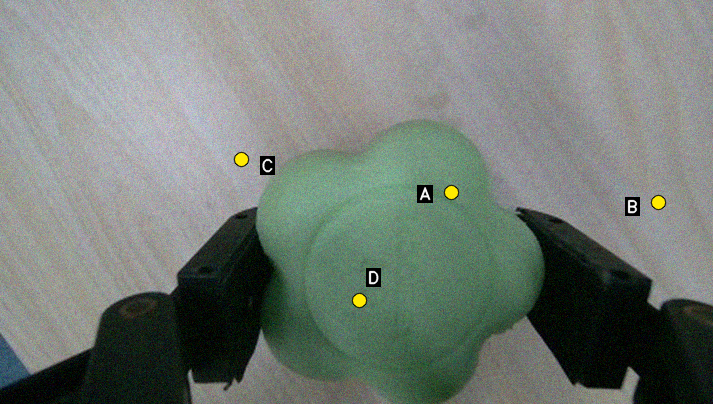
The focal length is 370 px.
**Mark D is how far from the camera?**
2.7 in

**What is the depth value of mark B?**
5.4 in

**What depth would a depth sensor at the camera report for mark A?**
2.8 in

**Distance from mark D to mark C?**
3.3 in

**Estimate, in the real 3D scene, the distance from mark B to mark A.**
4.6 in

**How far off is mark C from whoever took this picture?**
5.3 in

